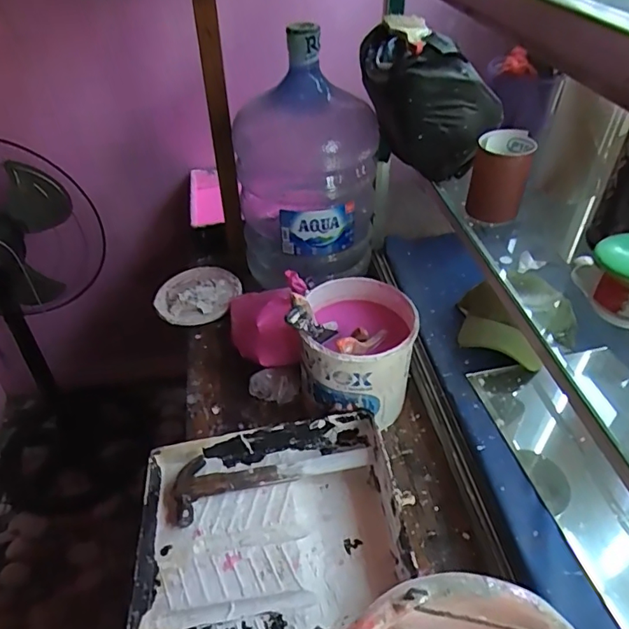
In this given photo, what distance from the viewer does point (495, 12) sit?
50.1cm

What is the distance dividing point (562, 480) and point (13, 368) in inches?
64.20

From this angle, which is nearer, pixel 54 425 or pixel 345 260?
pixel 345 260

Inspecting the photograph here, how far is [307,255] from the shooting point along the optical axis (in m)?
0.939

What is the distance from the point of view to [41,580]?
1.437 metres

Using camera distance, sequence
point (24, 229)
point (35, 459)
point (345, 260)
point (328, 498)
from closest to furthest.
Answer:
1. point (328, 498)
2. point (345, 260)
3. point (24, 229)
4. point (35, 459)

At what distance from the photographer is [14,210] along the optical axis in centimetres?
136.9

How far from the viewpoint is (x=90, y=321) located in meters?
1.844

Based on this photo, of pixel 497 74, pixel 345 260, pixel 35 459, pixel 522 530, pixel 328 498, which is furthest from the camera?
pixel 35 459

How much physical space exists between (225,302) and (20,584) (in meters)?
1.080

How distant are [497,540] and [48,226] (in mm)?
1333

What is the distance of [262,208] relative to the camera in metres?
1.022

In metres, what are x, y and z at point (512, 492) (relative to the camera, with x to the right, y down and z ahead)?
(0.265, 0.237, 0.677)

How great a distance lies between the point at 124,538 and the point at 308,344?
1.118 m

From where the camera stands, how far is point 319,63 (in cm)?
81.8

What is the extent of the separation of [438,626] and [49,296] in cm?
138.1

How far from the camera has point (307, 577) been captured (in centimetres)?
64.0

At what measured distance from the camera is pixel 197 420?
2.802 feet

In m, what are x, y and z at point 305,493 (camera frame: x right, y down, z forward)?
(-0.012, 0.259, 0.732)

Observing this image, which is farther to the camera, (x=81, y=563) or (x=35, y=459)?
(x=35, y=459)

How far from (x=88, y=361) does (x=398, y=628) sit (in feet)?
5.897

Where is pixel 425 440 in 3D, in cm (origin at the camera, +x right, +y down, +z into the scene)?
(17.6, 20.0, 80.4)

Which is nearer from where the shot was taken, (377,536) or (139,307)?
(377,536)
